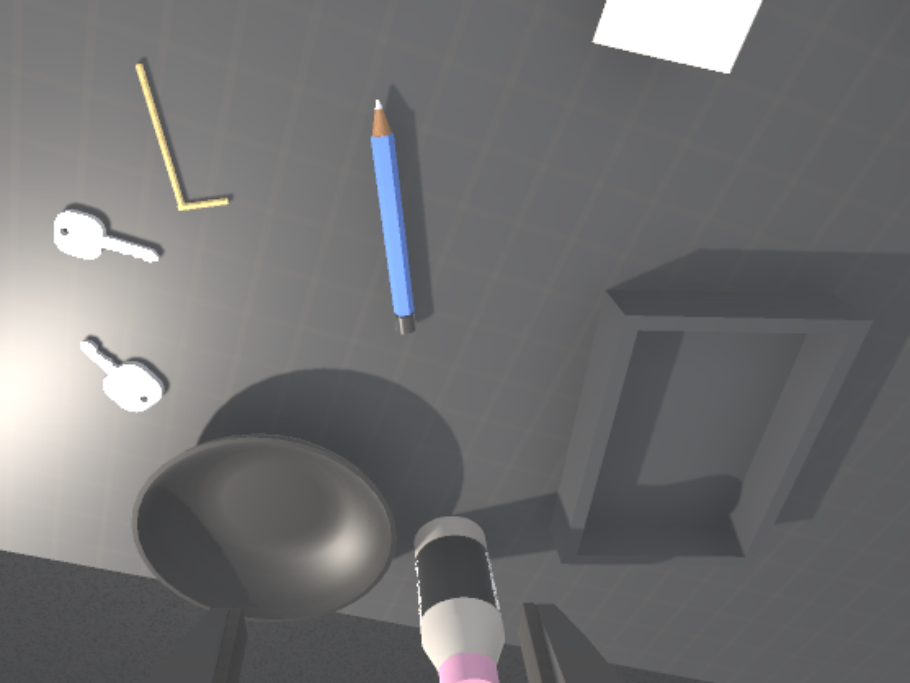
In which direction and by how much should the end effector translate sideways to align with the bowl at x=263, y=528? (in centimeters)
7.2 cm left

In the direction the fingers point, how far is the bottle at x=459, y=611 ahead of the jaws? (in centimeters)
13.1 cm

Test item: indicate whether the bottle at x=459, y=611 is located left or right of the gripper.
right

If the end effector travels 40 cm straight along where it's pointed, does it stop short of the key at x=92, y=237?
nope

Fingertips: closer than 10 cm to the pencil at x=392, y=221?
nope

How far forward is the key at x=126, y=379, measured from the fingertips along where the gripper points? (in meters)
0.192 m

